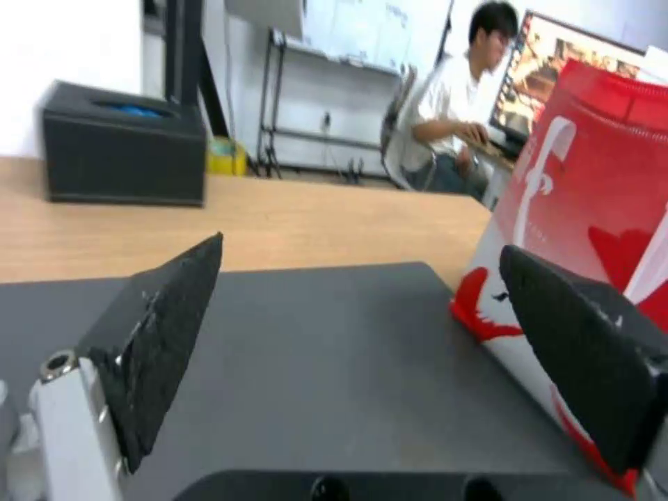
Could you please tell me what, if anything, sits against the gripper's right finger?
A shiny red and white bag

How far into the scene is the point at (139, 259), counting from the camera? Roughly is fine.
415 millimeters.

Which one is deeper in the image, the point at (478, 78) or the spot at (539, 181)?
The point at (478, 78).

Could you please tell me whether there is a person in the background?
Yes, there is.

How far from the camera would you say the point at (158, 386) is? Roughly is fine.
84 millimeters.

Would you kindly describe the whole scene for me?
Two black gripper fingers reach over a dark grey mat on a light wooden table, with a shiny red and white package on the right. A black box stands toward the back left of the table. In the blurry background, a person in a white top sits at a desk in front of a large screen.

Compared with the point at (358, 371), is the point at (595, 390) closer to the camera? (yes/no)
Yes.

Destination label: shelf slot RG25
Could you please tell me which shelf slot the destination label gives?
RG25

